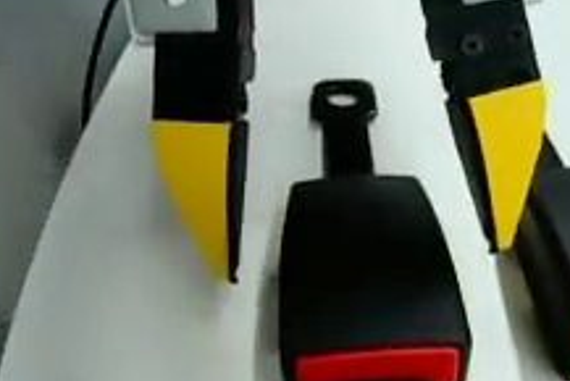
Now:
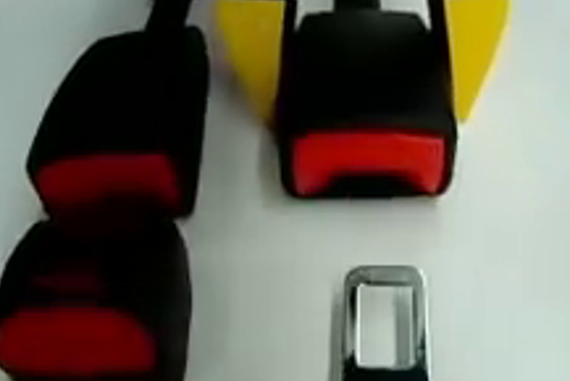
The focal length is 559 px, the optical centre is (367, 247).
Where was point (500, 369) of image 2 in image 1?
out of view
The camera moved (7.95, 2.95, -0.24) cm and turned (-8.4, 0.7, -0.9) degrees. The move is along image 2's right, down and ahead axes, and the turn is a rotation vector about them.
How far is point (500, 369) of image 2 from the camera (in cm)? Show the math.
In image 1: out of view, so can't triangulate
Estimated depth ~ 15.9 cm
